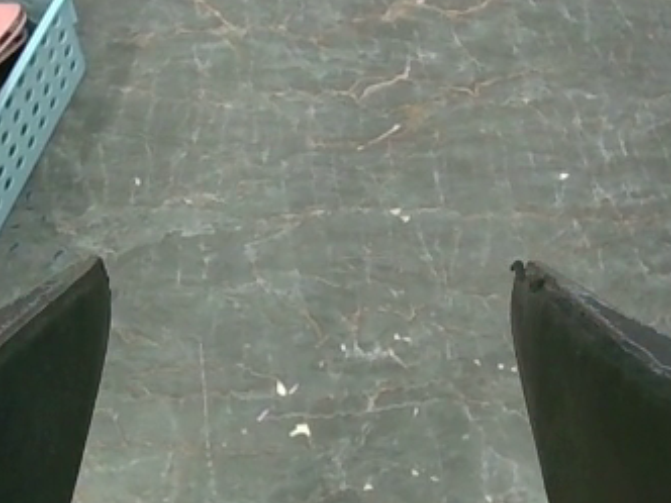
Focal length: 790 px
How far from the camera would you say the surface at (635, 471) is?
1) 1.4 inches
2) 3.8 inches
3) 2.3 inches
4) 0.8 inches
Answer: 2)
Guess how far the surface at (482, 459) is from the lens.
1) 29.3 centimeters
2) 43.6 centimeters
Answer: 2)
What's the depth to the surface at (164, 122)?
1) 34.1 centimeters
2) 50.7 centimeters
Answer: 2)
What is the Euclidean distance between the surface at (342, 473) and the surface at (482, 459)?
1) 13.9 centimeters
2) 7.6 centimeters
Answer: 2)
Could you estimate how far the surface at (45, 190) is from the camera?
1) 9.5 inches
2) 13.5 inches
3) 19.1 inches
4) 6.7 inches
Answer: 3)
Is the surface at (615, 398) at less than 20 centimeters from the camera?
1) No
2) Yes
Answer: 2)
